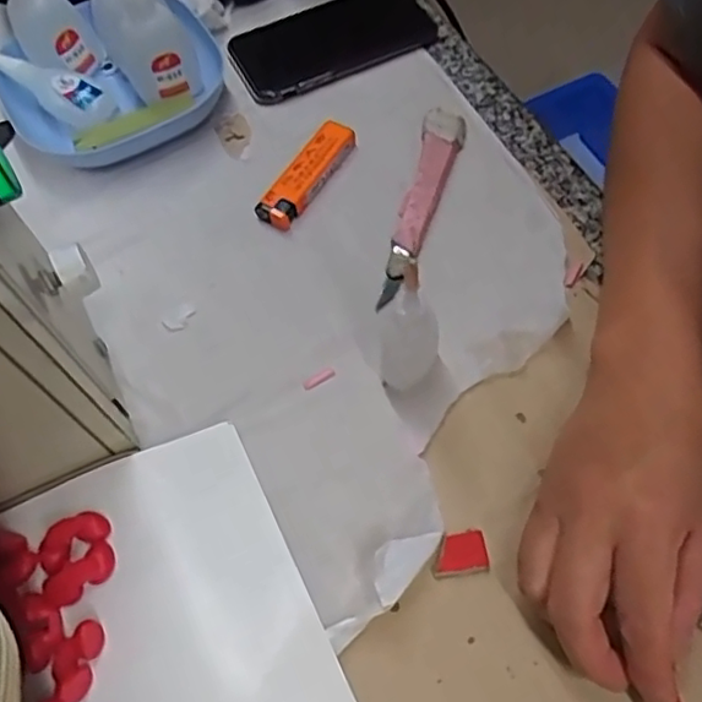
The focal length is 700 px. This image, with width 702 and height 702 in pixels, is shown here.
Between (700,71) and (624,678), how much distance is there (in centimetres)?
29.1

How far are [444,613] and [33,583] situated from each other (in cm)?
18.1

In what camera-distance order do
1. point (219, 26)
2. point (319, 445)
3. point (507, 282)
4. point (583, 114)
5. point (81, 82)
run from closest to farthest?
point (319, 445), point (507, 282), point (81, 82), point (219, 26), point (583, 114)

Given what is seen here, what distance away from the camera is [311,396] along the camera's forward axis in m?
0.367

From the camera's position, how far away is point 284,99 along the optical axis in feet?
1.544

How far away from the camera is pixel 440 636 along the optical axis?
1.011 feet

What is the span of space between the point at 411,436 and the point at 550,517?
0.083m

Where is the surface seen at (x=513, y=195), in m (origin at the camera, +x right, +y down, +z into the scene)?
(0.100, -0.095, 0.423)

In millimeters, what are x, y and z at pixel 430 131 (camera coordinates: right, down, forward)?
(50, -138, 436)

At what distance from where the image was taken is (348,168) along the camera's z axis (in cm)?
43.9

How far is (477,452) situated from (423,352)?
6.1cm

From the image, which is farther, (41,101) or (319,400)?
(41,101)

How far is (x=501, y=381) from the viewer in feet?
1.189

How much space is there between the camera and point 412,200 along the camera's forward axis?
1.353ft

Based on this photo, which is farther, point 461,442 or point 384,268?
point 384,268

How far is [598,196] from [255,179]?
0.696 ft

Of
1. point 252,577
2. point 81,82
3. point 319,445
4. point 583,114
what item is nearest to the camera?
point 252,577

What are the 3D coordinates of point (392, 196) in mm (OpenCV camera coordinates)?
(26, -95, 429)

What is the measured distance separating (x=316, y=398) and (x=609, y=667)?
0.596 feet

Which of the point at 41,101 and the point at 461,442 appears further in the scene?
the point at 41,101

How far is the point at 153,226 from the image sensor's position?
0.430 m

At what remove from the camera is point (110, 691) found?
0.956 ft

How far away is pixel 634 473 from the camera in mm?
282
